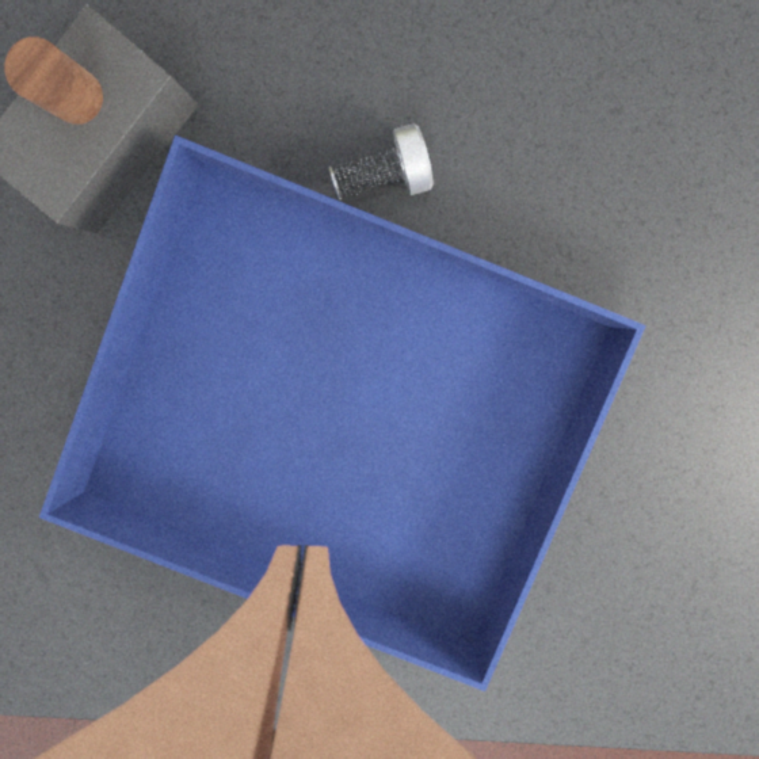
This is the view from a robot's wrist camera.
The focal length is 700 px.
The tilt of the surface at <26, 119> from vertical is 90 degrees.
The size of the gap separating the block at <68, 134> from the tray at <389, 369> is 2.0 cm.
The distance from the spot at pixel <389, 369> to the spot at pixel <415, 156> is 12.7 cm.
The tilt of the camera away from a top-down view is 6 degrees.
